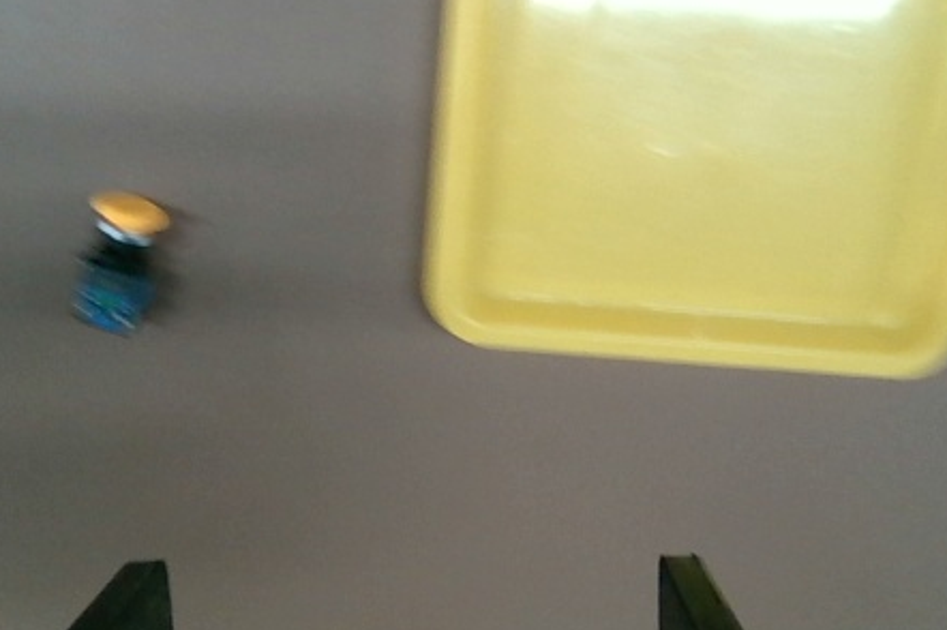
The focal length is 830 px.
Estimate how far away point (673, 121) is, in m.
0.502
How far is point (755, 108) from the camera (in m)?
0.499
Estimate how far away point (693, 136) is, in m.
0.504
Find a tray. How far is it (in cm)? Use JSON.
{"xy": [729, 127], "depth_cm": 50.2}
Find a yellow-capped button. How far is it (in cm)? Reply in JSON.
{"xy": [133, 213], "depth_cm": 49.9}
